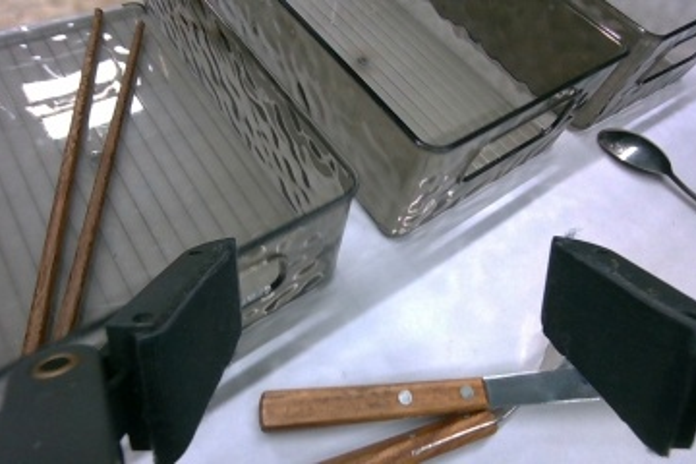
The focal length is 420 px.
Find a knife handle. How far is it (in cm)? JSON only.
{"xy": [341, 405], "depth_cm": 17.6}
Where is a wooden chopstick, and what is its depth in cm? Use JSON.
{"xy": [47, 267], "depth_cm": 19.2}
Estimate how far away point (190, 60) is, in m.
0.269
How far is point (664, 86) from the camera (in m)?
0.336
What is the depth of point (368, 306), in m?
0.213
